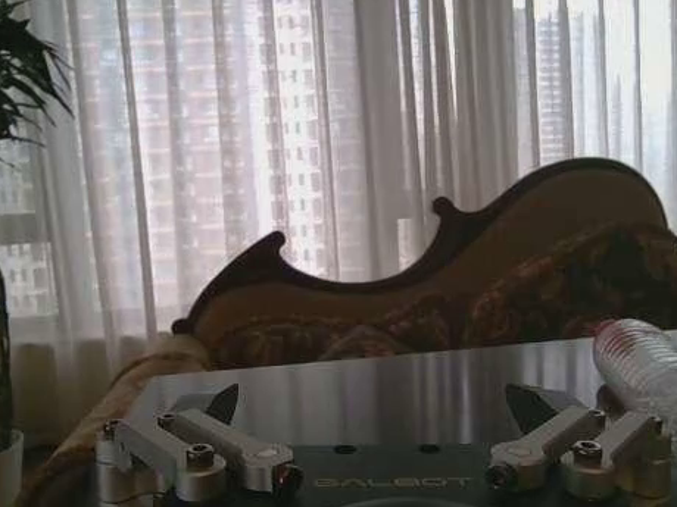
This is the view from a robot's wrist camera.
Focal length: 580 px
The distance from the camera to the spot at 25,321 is 235.2 centimetres.
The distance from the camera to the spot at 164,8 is 228.4 centimetres.
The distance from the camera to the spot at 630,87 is 256.5 centimetres.
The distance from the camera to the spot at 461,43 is 246.5 centimetres.
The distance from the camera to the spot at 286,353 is 156.6 centimetres.
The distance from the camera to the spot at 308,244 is 242.8 centimetres.
